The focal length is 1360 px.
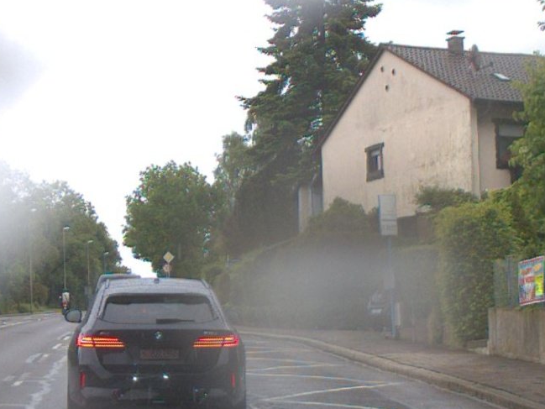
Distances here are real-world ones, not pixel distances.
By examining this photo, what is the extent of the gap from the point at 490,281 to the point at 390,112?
75.1 feet

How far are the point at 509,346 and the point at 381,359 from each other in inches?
97.5

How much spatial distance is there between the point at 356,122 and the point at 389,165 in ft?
9.27

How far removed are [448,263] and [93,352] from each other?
15114 millimetres

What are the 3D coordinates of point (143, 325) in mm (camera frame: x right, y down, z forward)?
(-1262, 1124, 13155)

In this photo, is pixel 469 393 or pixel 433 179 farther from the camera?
pixel 433 179

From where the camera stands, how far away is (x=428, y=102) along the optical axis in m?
47.3

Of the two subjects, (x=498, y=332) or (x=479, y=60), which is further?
(x=479, y=60)

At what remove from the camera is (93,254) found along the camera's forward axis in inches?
515

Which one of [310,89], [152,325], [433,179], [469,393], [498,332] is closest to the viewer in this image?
[152,325]

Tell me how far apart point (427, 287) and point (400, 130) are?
19177mm

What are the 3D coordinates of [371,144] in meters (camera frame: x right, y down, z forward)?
(3.61, -2.09, 50.44)

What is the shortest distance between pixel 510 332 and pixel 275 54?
3967 centimetres

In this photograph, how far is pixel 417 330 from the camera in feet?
101

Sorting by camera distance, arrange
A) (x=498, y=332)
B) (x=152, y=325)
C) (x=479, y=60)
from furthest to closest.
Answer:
(x=479, y=60), (x=498, y=332), (x=152, y=325)

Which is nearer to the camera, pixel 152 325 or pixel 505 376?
pixel 152 325

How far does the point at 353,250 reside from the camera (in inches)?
1693

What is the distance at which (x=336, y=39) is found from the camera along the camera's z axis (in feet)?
200

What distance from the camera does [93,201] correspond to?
43.1 ft

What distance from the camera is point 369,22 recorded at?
208 feet

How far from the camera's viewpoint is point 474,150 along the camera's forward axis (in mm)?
45094

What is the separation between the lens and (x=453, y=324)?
27.3 meters

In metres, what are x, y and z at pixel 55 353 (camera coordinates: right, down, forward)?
(-2.09, 1.37, 12.98)
